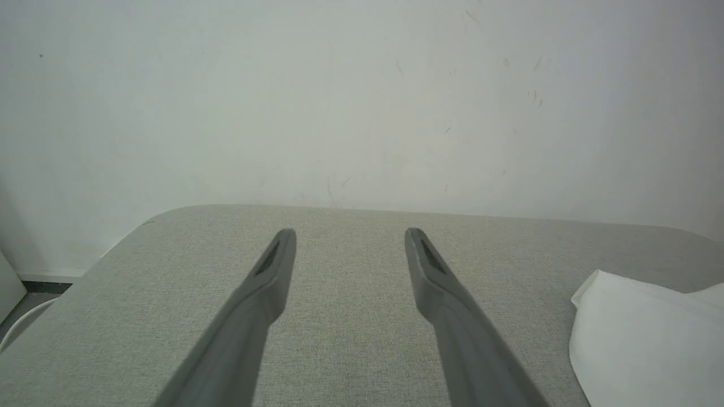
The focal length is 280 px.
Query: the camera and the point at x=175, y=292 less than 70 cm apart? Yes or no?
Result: yes
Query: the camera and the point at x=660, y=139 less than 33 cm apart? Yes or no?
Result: no
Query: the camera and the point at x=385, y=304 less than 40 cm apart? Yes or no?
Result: yes
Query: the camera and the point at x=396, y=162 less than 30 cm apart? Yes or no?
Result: no
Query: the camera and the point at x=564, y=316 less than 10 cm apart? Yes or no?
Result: no
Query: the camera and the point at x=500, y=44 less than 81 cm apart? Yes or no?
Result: yes
